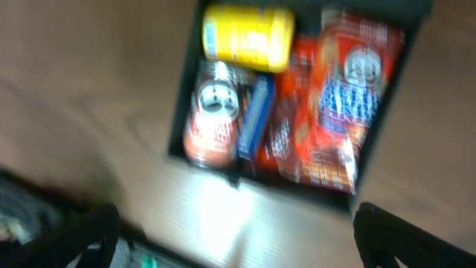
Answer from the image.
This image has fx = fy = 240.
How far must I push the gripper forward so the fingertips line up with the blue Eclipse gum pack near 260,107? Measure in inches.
6.6 in.
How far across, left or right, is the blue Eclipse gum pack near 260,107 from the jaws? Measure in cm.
2.5 cm right.
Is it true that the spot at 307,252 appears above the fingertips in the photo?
No.
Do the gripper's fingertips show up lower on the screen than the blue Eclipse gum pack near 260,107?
Yes.
